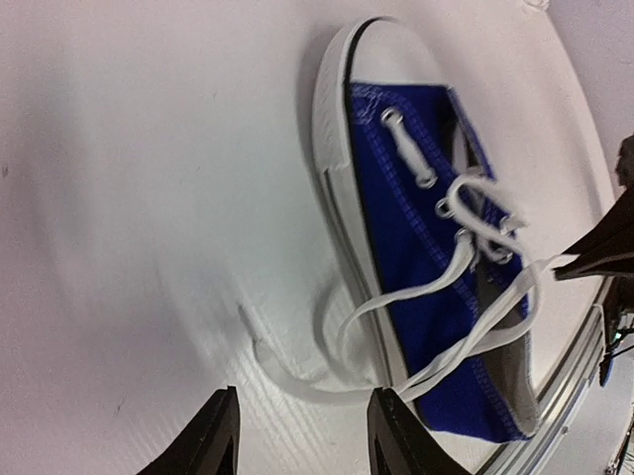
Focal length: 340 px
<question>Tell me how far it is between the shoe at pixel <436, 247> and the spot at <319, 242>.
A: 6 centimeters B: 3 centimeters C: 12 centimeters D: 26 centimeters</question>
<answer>A</answer>
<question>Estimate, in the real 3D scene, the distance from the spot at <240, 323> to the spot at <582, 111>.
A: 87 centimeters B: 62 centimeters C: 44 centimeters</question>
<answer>B</answer>
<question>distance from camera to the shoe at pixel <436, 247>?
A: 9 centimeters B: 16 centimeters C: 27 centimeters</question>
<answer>B</answer>
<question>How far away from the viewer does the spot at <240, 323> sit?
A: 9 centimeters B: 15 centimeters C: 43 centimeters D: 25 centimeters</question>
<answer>B</answer>
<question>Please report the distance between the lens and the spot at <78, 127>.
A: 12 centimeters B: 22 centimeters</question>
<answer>A</answer>
